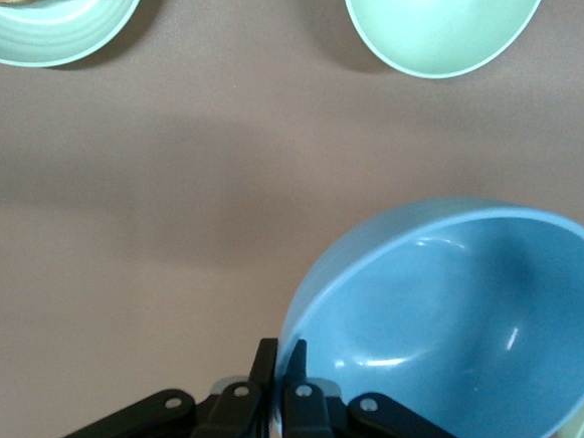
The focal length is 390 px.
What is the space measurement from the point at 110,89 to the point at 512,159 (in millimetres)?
357

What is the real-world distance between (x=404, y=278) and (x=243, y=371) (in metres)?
0.32

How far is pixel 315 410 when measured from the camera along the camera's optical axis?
107 millimetres

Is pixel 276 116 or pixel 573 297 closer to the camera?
pixel 573 297

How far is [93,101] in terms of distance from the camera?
327 mm

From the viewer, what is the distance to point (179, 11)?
0.994 feet

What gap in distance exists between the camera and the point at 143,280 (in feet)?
1.29

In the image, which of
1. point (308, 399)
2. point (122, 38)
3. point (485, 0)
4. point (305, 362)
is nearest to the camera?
point (308, 399)

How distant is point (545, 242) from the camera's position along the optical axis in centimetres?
14.9

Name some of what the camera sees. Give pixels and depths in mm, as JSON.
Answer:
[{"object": "blue bowl", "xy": [464, 325], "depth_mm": 189}]

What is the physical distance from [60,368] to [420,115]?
1.511 ft

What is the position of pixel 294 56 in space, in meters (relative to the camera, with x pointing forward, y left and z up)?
(0.317, -0.002, 0.131)

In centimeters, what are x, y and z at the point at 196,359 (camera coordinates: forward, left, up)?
(43.5, 10.7, -15.7)

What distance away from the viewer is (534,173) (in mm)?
358

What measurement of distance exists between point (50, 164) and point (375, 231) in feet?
1.07

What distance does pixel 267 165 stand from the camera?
35.0cm

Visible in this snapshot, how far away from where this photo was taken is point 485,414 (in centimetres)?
17.3

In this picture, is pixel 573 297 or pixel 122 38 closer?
pixel 573 297
